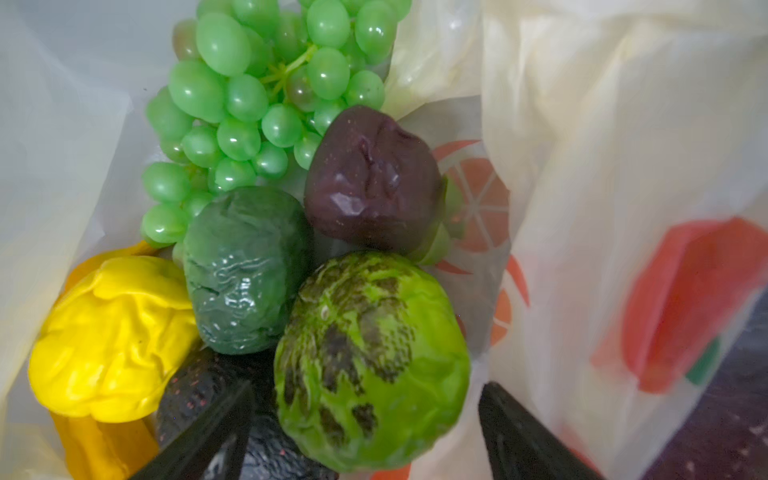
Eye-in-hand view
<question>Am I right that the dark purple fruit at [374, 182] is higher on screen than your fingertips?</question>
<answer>Yep.</answer>
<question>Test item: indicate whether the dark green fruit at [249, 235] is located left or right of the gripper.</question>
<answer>Left.</answer>
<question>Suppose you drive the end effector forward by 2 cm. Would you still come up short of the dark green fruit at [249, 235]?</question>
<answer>Yep.</answer>
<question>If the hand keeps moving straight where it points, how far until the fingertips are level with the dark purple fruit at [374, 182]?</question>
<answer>Approximately 0.034 m.</answer>
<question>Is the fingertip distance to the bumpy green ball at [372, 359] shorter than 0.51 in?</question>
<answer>Nope.</answer>
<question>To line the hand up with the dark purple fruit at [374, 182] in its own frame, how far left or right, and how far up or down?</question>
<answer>Right by 0.004 m, up by 0.061 m.</answer>
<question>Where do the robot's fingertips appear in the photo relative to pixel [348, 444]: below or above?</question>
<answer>Above.</answer>
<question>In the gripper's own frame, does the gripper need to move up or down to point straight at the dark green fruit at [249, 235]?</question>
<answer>Up.</answer>
